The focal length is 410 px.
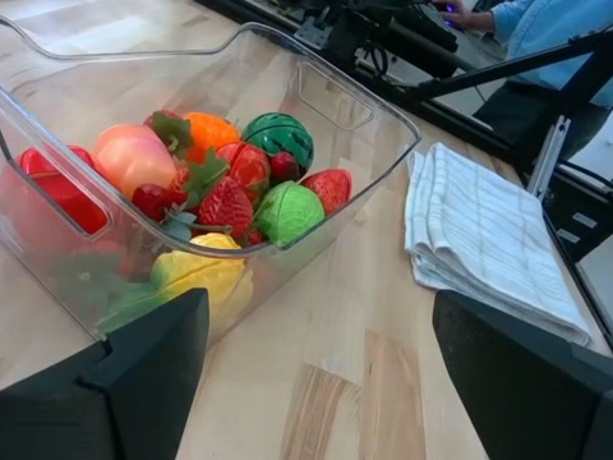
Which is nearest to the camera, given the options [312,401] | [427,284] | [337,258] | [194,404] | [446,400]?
[194,404]

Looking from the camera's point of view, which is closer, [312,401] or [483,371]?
[483,371]

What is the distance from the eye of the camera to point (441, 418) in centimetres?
22.7

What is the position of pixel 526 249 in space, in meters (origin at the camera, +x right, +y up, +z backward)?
(0.220, -0.020, -0.424)

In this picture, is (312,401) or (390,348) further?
(390,348)

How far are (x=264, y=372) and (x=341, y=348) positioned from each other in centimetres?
4.9

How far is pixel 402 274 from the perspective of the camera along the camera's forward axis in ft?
0.969

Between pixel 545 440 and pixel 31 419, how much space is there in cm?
7.4

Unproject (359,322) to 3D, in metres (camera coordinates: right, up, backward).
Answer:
(0.031, -0.055, -0.249)

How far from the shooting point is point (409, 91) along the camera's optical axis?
64.3cm

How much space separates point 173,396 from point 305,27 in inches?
25.56

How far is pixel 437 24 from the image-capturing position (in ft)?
2.115

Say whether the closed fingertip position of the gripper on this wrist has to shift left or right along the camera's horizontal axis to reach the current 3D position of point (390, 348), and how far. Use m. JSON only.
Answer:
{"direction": "right", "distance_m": 0.044}

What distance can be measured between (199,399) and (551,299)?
1.065 ft

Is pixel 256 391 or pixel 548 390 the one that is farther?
pixel 256 391

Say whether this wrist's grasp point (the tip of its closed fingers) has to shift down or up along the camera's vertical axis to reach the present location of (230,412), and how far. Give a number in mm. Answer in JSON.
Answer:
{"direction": "down", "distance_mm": 62}

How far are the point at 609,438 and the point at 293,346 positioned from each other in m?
0.172

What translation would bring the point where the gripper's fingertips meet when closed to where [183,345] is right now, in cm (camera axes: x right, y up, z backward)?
(-3.0, -0.4, 2.7)

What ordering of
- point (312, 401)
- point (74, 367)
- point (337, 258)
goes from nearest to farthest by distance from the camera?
point (74, 367), point (312, 401), point (337, 258)

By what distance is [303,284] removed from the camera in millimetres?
252

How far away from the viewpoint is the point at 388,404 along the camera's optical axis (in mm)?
220

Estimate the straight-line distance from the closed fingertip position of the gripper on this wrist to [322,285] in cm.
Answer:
14.8

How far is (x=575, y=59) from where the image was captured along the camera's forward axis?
2.270 ft

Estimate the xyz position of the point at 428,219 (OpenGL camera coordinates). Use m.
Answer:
(0.103, 0.009, -0.356)

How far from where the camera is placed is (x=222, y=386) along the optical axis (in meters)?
0.190

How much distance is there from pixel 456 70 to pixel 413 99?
10.7 centimetres

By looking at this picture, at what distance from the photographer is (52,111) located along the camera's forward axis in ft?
0.836
